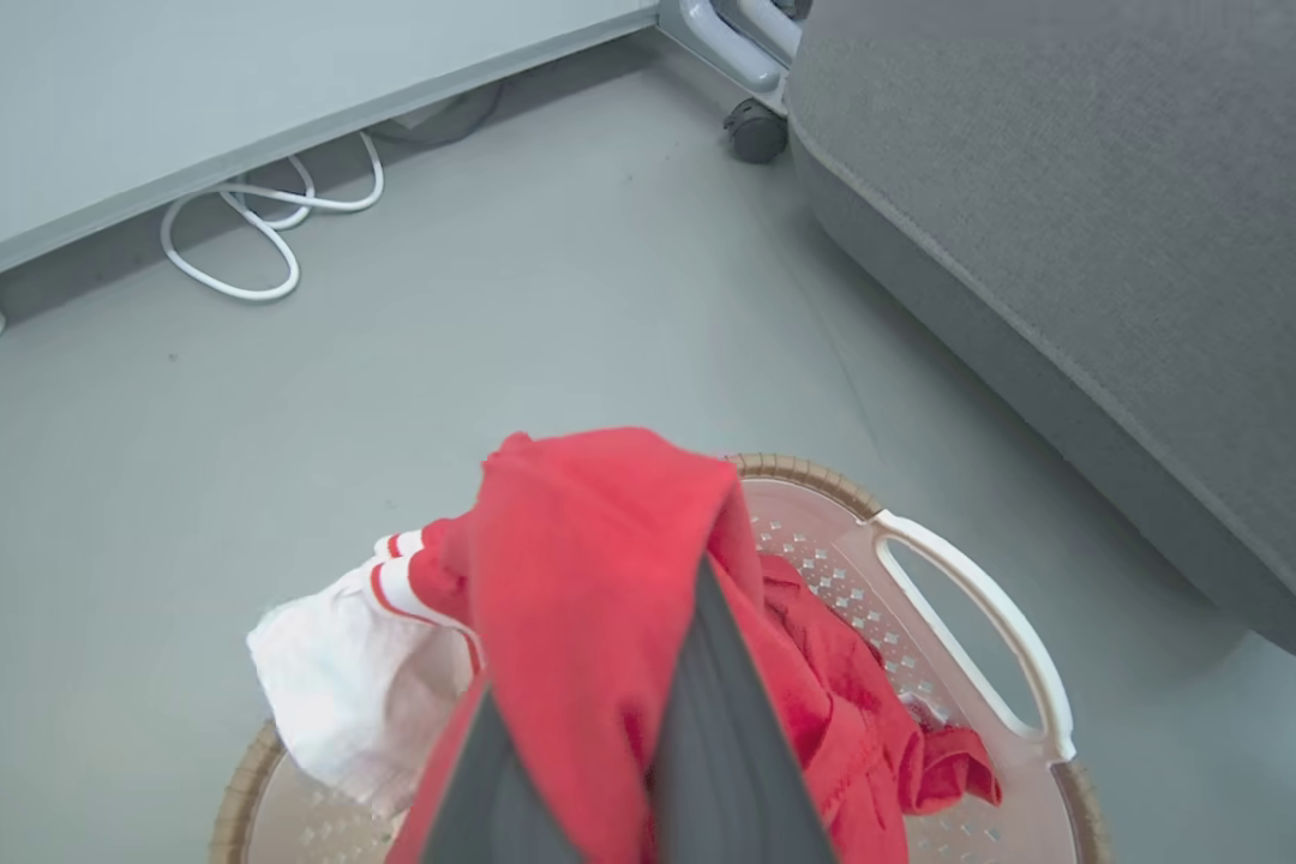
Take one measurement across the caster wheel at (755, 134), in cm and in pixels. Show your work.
Physical span ≈ 6.0 cm
Edges: (755, 100), (755, 163)
Span in pixels = 163 − 100 = 63 px
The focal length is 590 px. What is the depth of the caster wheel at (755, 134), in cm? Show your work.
Depth = focal length × physical span ÷ span in pixels = 590 × 6.0 ÷ 63 = 56.2 cm
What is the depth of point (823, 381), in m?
0.486
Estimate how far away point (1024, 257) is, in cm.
34.3
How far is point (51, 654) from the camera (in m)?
0.341
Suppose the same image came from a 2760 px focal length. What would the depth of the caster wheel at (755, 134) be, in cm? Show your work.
Depth = focal length × physical span ÷ span in pixels = 2760 × 6.0 ÷ 63 = 262.9 cm
